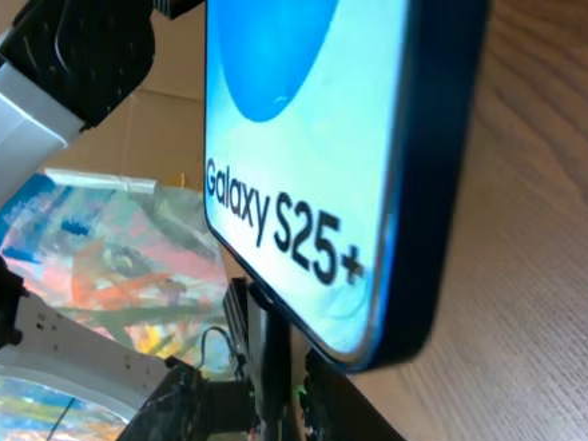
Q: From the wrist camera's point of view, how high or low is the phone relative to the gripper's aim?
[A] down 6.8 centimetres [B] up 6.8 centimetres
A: [B] up 6.8 centimetres
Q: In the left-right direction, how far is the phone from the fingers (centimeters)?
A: right 1.2 centimetres
